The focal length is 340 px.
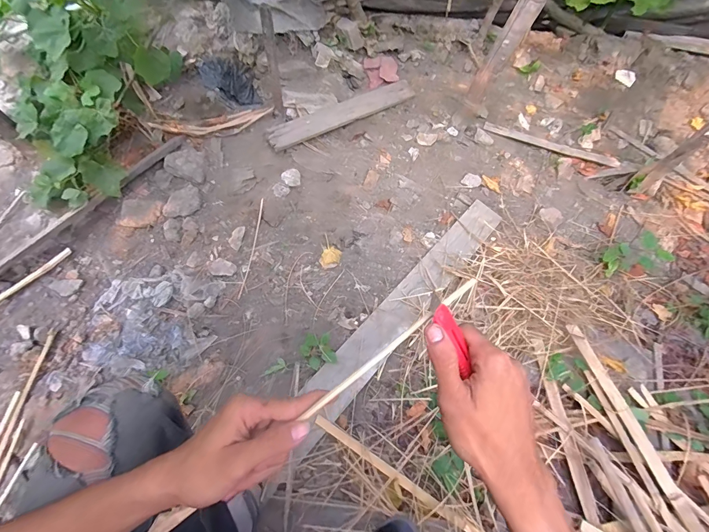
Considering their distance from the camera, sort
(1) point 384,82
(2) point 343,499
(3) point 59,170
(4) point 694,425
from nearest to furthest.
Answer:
(2) point 343,499 < (4) point 694,425 < (3) point 59,170 < (1) point 384,82

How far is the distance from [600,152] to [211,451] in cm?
150.6

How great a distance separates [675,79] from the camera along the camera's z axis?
4.255 ft

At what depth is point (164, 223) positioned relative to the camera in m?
1.023

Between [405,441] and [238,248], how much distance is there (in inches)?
27.06

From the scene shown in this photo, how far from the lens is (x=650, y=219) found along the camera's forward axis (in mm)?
1161

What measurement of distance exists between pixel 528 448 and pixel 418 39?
1.492 metres

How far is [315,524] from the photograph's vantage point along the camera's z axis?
679 millimetres

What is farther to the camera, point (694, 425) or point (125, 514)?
point (694, 425)

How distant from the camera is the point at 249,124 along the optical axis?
1189 millimetres

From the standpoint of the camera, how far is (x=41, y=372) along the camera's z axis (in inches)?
31.44

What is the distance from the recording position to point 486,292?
3.122 feet

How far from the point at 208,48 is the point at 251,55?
6.13 inches

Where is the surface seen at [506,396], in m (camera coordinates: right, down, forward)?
(0.125, 0.108, 0.282)

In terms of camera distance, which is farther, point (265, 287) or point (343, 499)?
point (265, 287)

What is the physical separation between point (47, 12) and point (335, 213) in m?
0.910

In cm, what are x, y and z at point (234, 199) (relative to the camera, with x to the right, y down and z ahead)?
(-37.6, -20.9, 107.4)

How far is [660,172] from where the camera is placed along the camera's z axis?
3.657 feet

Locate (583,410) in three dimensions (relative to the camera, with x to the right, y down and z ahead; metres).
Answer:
(0.529, 0.335, 0.793)

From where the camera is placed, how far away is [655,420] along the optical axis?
800 mm

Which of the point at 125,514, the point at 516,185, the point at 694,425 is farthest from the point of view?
the point at 516,185

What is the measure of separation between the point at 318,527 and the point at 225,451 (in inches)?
21.06
